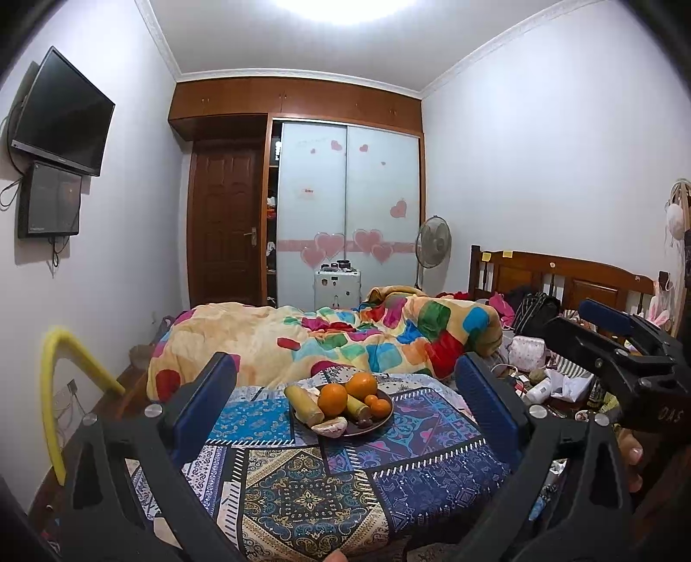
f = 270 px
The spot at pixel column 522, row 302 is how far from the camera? Approx. 1.16 m
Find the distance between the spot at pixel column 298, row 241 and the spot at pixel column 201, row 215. Approx. 1.23 m
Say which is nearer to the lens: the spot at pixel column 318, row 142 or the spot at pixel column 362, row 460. The spot at pixel column 362, row 460
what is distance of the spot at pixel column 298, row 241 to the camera Approx. 2.27 m
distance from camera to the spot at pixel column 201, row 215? Approx. 2.52 m
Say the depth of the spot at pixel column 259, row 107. Approx. 1.95 m
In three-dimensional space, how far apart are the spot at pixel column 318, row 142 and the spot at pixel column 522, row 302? Approx. 2.06 m
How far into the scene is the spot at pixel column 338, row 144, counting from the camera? Approx. 2.23 m
